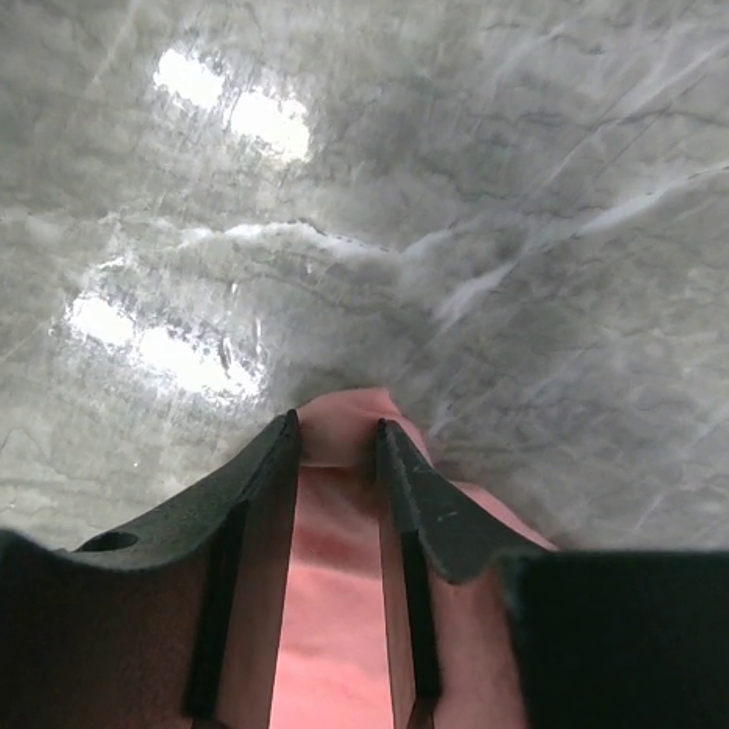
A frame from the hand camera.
1. After exchanging the two side halves of this picture, would the left half contain the bare marble near 170,209?
no
2. Which half of the photo would a careless crop have to discard to lose the bare marble near 170,209, left or right?
left
